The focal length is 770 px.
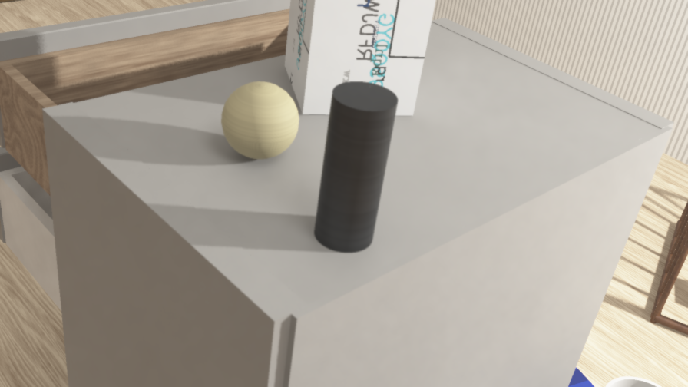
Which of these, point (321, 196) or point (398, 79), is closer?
point (321, 196)

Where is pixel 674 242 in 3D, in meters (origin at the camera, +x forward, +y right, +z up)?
(0.987, 0.424, -0.063)

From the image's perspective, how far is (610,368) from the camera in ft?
2.60

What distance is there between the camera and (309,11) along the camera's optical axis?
42.9 centimetres

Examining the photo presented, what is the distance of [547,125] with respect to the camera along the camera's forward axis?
48.2 centimetres

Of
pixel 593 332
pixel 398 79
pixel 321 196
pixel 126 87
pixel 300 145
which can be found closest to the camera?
pixel 321 196

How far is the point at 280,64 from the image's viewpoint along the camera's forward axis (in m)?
0.51

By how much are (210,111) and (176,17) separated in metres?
0.21

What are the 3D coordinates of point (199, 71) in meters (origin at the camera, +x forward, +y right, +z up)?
(0.653, -0.123, 0.103)

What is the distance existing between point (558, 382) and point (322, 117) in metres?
0.31

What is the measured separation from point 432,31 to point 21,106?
30.4cm

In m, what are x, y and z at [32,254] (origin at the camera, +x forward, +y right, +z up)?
(0.600, -0.243, -0.048)

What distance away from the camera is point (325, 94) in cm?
44.7

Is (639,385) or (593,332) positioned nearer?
(639,385)

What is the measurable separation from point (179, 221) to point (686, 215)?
81.2 centimetres

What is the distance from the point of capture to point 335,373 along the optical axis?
349mm

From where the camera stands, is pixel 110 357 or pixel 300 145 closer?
pixel 300 145

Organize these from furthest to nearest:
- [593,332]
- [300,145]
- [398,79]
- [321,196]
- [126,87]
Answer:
1. [593,332]
2. [126,87]
3. [398,79]
4. [300,145]
5. [321,196]

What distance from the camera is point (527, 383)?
1.816ft

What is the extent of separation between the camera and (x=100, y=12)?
141.6cm

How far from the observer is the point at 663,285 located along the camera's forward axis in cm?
88.7

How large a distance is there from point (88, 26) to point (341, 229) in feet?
1.08

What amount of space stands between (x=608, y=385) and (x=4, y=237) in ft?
1.69
